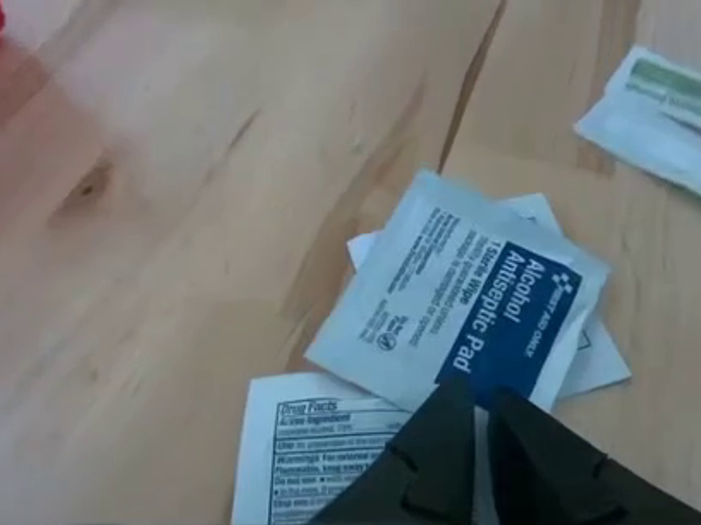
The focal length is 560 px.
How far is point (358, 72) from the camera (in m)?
0.164
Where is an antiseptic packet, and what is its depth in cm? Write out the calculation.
Location: (468, 301)
Opposite edges: (362, 257), (573, 358)
Span in the image = √((573 − 362)² + (358 − 257)²) = 234 px
True span ≈ 5.1 cm
Depth = focal length × true span / span in the image = 560 × 5.1 / 234 = 12.2 cm
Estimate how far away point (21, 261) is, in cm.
13.0
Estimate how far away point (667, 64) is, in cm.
16.7
